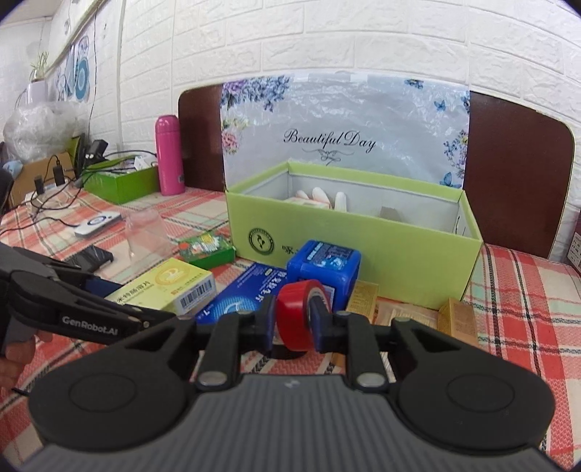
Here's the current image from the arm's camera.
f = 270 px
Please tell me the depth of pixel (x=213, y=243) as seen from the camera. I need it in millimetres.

340mm

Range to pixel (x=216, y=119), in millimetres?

549mm

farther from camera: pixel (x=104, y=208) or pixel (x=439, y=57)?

pixel (x=104, y=208)

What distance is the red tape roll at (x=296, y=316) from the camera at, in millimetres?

125mm

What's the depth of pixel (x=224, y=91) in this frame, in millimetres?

514mm

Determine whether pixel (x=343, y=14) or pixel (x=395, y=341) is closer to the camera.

pixel (x=395, y=341)

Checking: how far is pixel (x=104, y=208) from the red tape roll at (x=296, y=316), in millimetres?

602mm

